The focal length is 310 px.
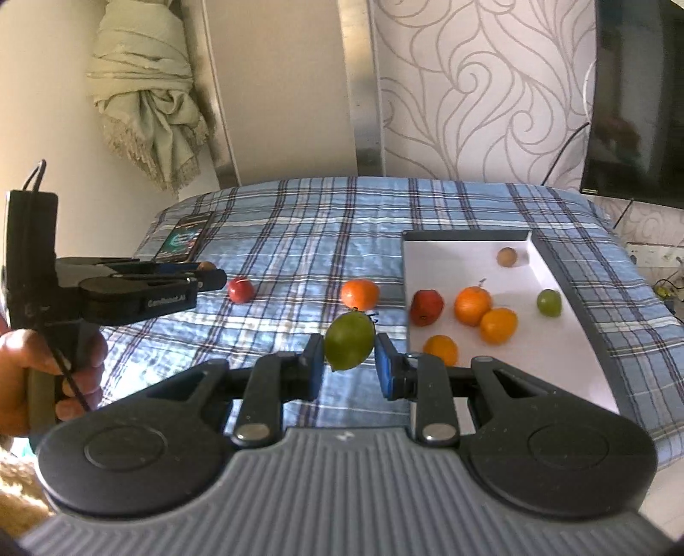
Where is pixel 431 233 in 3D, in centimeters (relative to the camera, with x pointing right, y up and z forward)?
(10.2, 3.5, 37.6)

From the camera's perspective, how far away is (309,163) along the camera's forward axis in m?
0.662

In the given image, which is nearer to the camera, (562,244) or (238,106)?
(562,244)

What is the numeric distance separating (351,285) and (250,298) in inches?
4.99

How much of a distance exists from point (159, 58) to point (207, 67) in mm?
117

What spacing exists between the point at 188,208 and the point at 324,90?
37.0 centimetres

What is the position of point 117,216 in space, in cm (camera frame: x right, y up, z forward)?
(-50.2, 10.1, 55.5)

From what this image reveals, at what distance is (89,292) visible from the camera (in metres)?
0.135

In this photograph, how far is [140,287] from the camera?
0.162m

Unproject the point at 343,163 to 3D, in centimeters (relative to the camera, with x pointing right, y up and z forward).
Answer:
(-0.9, 21.0, 65.2)

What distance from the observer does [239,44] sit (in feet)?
1.681

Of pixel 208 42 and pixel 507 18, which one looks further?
pixel 208 42

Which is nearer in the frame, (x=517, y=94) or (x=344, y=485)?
(x=344, y=485)

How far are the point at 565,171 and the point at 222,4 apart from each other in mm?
855

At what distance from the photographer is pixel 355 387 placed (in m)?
0.254

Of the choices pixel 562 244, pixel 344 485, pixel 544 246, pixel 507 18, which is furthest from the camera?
pixel 507 18

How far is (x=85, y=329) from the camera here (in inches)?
6.06

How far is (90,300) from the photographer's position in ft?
0.442

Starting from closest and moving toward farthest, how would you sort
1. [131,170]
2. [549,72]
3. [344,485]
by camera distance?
[344,485] < [549,72] < [131,170]

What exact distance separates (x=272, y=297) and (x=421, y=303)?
0.175 metres

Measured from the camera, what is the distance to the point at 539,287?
1.068 feet

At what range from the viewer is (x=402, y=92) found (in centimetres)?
58.6

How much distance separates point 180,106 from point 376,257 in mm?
519
